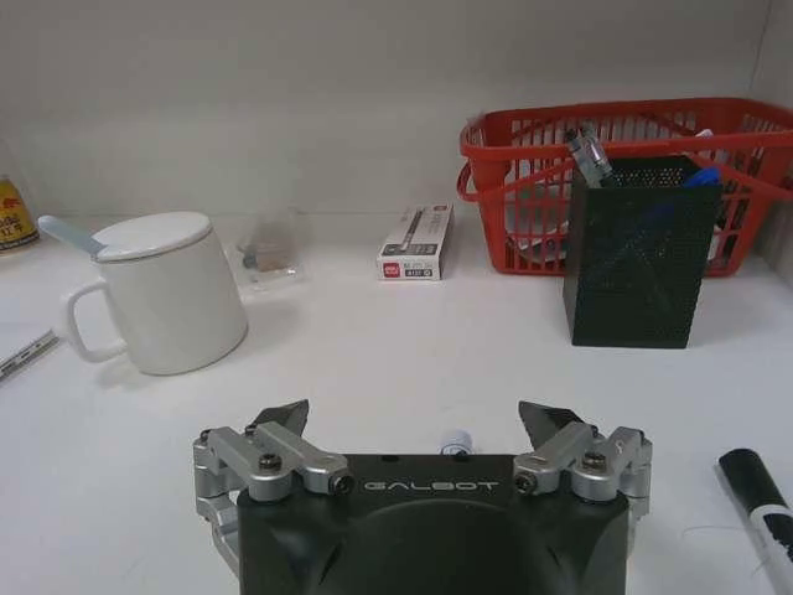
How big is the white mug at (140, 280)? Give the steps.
True size: about 11.8 cm
Endpoints: (121, 222), (172, 374)
Size in pixels = sqrt((172 - 121)^2 + (374 - 222)^2) = 160 px
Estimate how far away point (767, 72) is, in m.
0.41
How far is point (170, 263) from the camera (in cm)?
31.8
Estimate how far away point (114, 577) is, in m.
0.22
